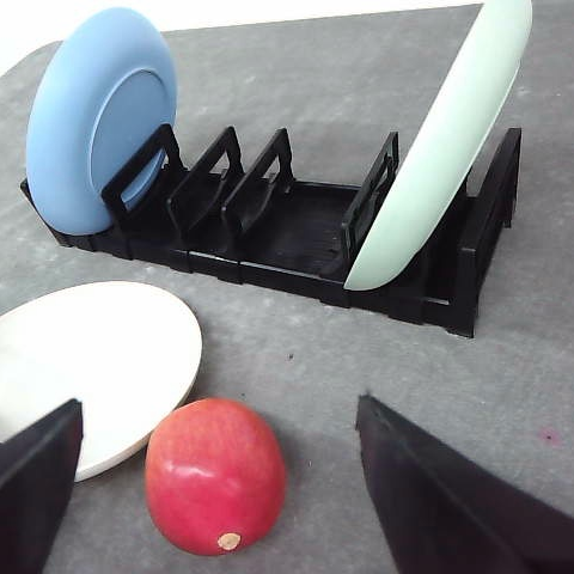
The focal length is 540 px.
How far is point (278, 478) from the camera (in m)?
0.283
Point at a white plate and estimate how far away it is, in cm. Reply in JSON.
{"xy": [116, 346], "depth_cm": 43.6}
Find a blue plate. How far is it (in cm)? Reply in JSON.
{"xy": [105, 95], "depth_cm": 41.0}
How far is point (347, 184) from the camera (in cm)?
48.0
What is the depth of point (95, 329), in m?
0.457
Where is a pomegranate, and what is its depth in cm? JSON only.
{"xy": [214, 469], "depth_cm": 26.7}
